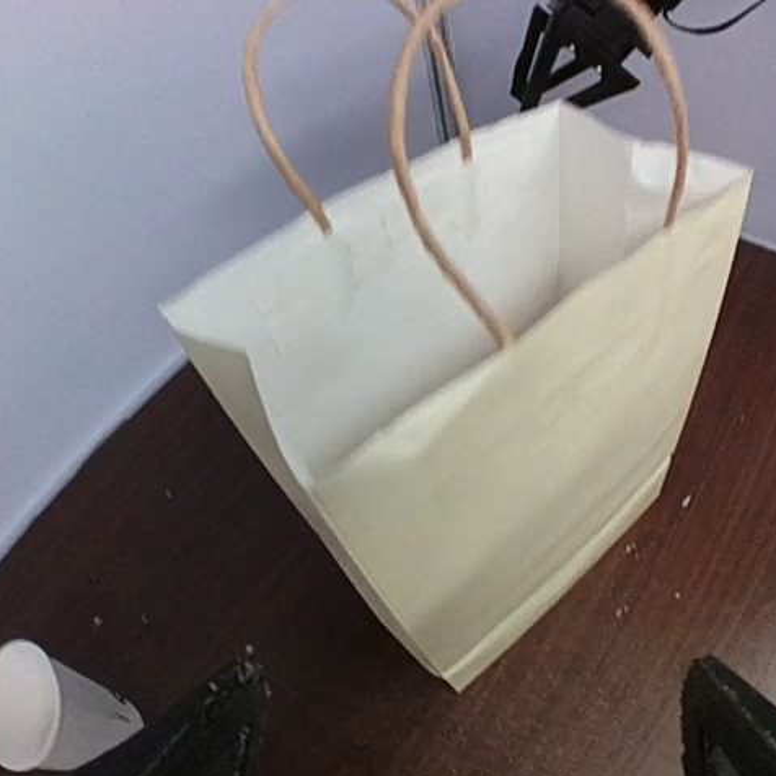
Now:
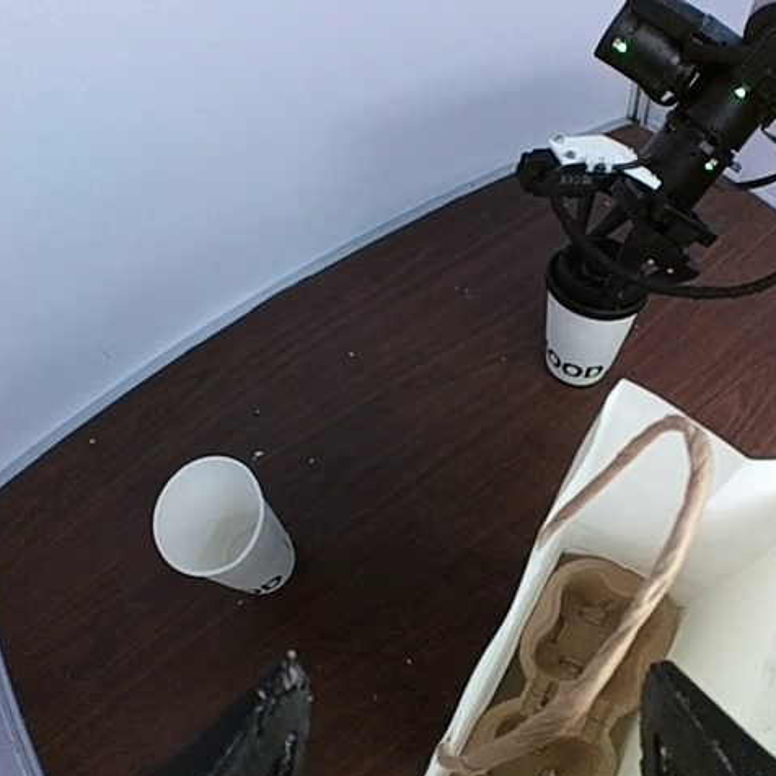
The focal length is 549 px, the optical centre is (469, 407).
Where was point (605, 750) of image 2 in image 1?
out of view
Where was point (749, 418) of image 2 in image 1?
hidden
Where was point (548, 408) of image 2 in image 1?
hidden
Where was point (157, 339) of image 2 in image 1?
[2, 519]
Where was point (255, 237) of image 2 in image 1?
[62, 393]
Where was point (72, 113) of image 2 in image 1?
out of view
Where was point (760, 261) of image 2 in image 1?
hidden
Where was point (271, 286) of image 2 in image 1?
[95, 438]
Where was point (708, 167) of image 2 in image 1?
moved
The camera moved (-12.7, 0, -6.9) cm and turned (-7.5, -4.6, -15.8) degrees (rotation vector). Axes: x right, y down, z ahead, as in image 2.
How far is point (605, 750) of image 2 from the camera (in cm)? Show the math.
In image 1: out of view, so can't triangulate
Estimated depth ≈ 32.3 cm
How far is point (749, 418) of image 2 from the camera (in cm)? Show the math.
In image 1: hidden, so can't triangulate
Estimated depth ≈ 49.7 cm
